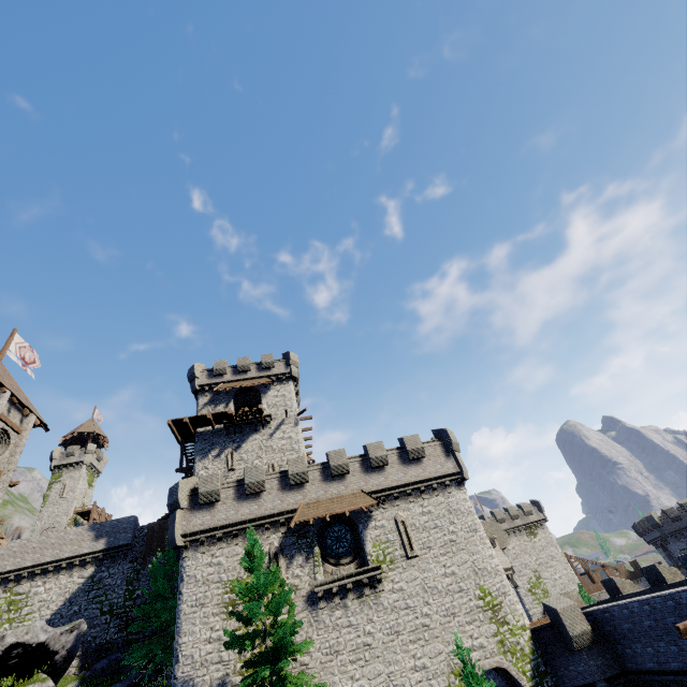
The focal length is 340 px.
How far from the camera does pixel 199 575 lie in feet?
67.4

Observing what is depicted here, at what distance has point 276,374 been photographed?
37469mm

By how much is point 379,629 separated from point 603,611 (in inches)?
484

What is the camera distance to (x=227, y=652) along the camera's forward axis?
1833 centimetres

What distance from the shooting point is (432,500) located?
80.5ft

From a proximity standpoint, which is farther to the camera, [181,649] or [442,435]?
[442,435]

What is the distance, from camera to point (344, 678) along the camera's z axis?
706 inches

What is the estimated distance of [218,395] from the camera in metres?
35.7

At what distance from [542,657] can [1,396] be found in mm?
39284

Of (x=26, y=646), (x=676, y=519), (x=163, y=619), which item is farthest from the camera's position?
(x=676, y=519)

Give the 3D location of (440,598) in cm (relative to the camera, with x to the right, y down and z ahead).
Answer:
(583, 1531, 2062)

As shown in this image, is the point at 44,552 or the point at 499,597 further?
the point at 44,552

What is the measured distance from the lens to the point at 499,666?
18625 millimetres

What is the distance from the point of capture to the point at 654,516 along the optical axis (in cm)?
5272

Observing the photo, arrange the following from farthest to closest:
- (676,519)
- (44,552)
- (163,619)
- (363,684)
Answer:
(676,519) > (44,552) > (163,619) > (363,684)

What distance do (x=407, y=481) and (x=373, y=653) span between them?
9.76 metres

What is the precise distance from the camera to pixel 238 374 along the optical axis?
3716 centimetres

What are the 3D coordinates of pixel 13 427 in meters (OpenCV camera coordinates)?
(-25.21, 6.44, 26.23)

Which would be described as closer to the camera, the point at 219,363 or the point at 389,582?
the point at 389,582

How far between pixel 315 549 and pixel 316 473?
4.75m

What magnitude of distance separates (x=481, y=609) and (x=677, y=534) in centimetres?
5347

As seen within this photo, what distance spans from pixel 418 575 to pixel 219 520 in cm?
1307

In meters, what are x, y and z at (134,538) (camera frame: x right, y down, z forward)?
(-20.10, 18.75, 33.06)
